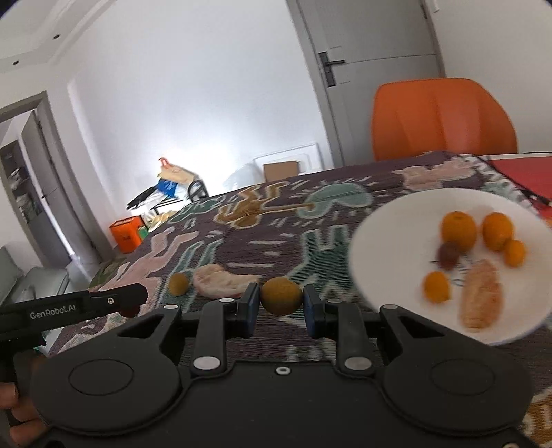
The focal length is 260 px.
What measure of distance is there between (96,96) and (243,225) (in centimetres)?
242.7

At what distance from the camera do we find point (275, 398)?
0.151 ft

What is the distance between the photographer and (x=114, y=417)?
3.2 centimetres

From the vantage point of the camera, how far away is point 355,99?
56.76 inches

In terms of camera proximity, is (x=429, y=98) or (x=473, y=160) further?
(x=429, y=98)

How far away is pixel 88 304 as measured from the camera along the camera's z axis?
0.117m

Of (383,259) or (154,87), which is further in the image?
(154,87)

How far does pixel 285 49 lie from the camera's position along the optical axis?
1.348 metres

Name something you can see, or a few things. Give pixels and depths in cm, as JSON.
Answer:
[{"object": "white plate", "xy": [390, 248], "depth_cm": 23.3}, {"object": "yellow-brown round fruit", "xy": [281, 296], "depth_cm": 12.0}, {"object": "small dark red fruit", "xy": [447, 255], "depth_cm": 19.7}]

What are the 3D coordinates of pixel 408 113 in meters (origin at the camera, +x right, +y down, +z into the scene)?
(0.361, -0.328, 0.625)

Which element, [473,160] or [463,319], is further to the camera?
[473,160]

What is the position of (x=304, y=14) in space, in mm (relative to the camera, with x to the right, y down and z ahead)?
(135, -1330, 1195)

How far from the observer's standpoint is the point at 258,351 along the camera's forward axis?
199mm

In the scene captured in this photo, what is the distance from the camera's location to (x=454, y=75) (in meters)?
1.096

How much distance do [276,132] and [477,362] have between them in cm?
175.6

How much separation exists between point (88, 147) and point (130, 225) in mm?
981

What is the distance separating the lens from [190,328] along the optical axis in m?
0.085

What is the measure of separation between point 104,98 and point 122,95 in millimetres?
259
